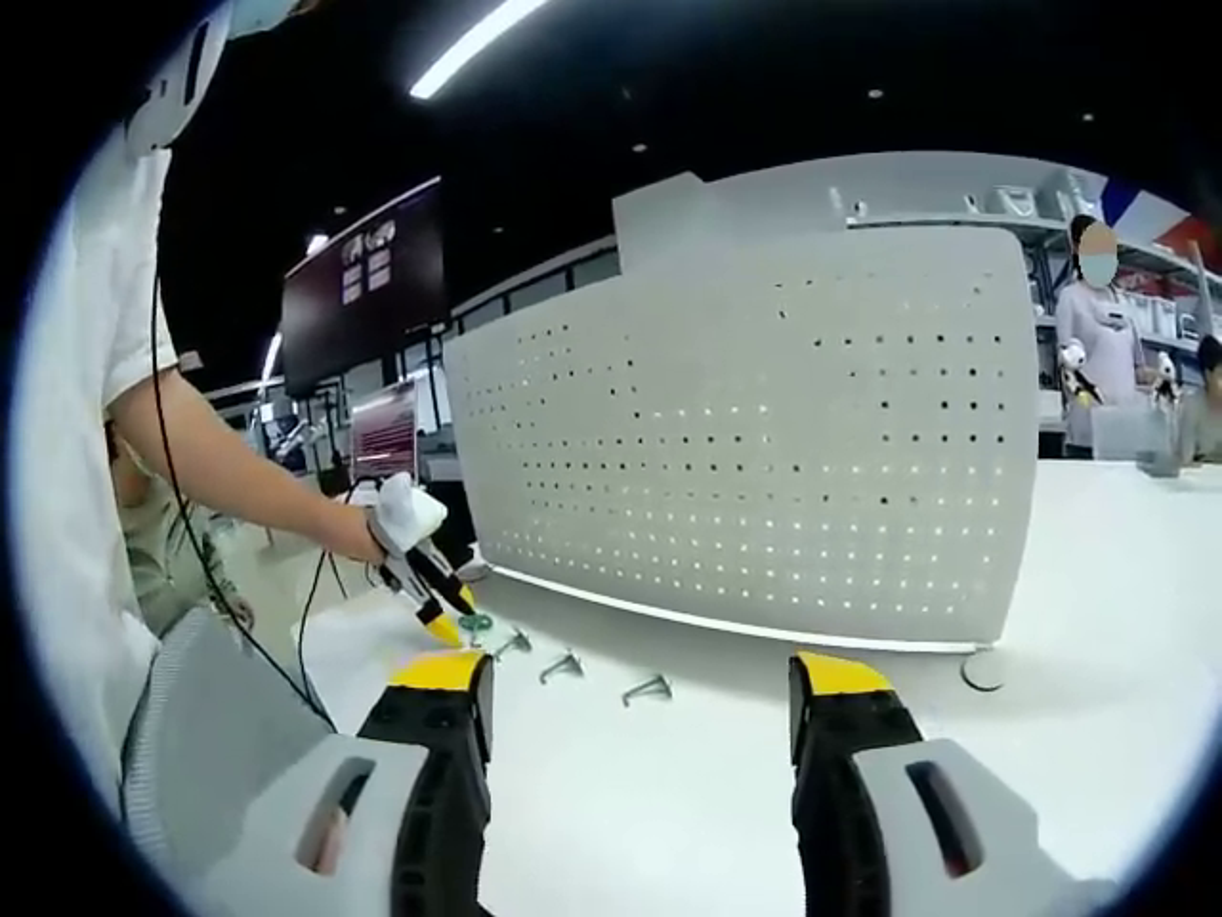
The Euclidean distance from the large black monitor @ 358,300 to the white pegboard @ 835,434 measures ninety-three centimetres.
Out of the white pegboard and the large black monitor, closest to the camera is the white pegboard.
